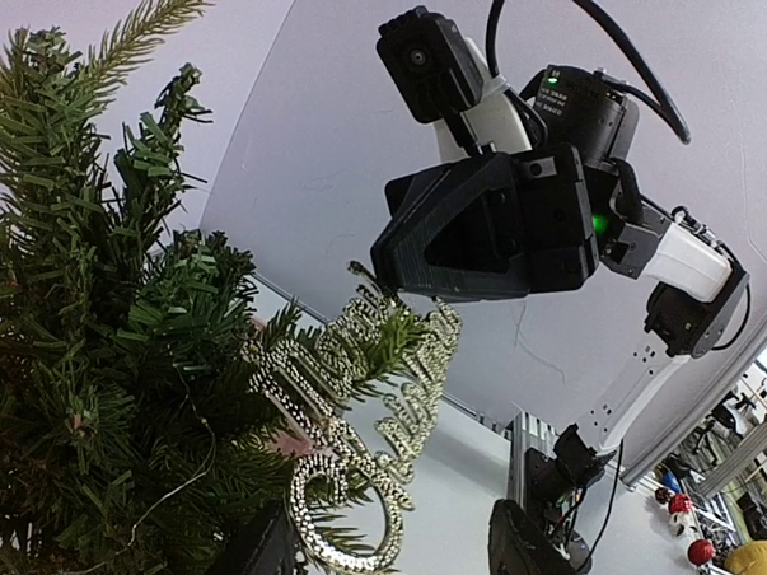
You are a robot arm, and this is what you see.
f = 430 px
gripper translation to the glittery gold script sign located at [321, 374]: left 0.022 m, up 0.011 m, forward 0.046 m
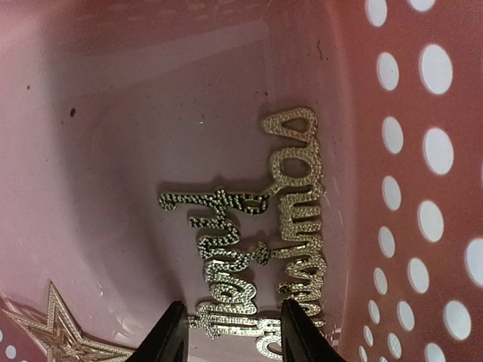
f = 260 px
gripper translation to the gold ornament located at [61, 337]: left 0.097 m, down 0.036 m, back 0.005 m
